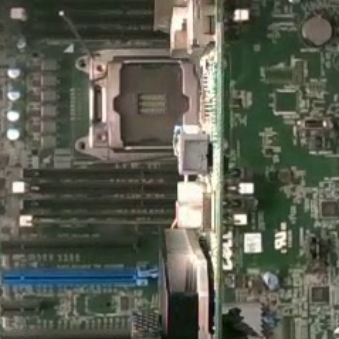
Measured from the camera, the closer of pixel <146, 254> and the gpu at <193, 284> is the gpu at <193, 284>.
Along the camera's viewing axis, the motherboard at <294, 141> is 38 centimeters out.
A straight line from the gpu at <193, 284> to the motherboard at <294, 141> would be 26 centimeters long.
